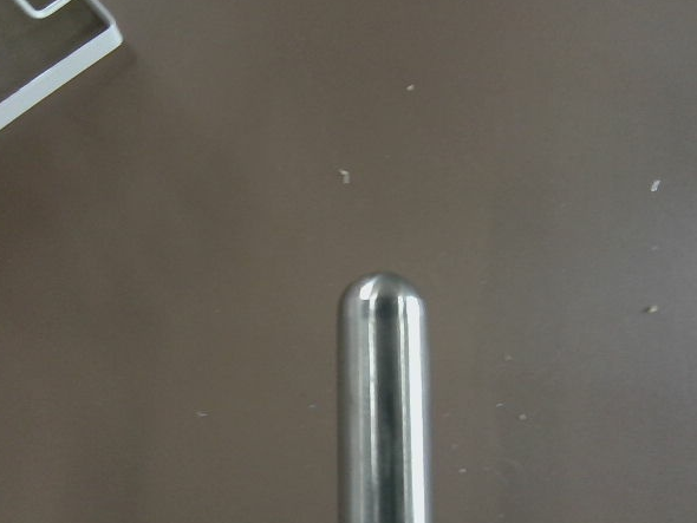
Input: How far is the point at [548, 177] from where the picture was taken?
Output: 26.6 cm.
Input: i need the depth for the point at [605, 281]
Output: 26.2 cm.
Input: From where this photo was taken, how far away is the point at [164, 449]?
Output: 23.3 cm.
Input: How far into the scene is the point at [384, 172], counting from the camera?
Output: 25.8 cm.
